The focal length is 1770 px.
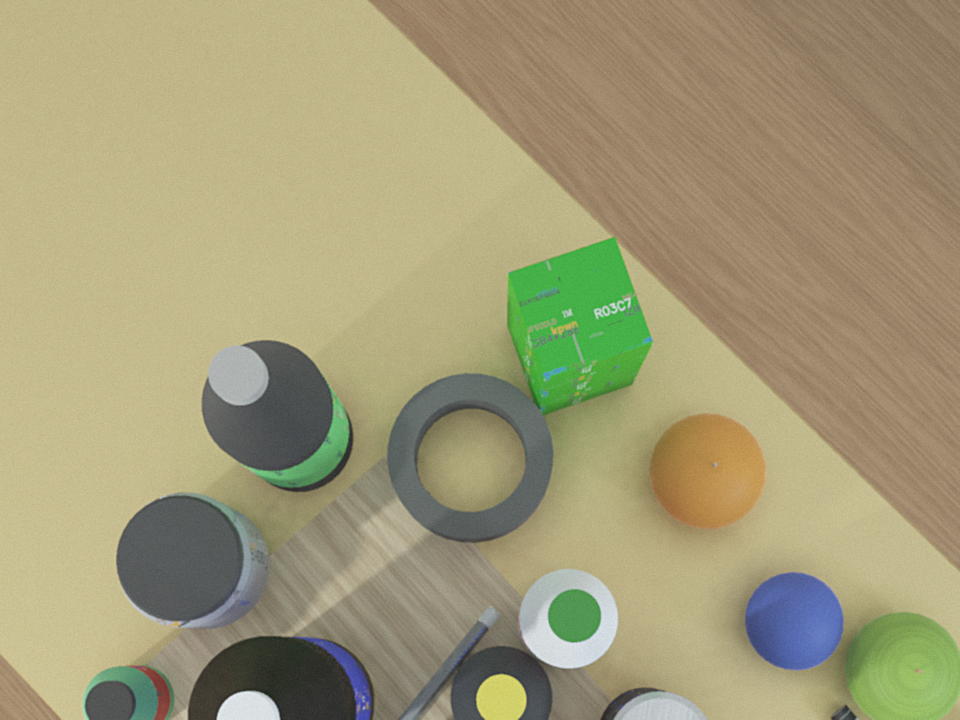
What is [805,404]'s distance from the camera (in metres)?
1.904

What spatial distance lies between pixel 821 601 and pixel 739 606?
0.247 feet

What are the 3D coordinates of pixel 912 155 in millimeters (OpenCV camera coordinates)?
(474, -224, 1946)

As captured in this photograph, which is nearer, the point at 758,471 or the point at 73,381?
the point at 758,471

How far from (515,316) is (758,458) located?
0.192 m

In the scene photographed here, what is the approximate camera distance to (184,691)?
1.218 m

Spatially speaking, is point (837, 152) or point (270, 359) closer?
point (270, 359)

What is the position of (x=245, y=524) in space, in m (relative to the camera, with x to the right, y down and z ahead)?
(-0.153, 0.107, 1.159)

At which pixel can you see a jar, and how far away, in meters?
(192, 562), 1.113 meters

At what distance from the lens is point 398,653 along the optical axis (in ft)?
4.004

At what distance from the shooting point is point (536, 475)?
119.1 cm

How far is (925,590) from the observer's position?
122.3 cm

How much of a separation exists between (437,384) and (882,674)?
349 mm

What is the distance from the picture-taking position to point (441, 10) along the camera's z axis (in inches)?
77.92

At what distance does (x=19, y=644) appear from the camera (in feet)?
4.019

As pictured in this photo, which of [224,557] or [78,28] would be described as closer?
[224,557]

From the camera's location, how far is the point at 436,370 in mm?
1252

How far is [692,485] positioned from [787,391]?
30.07 inches
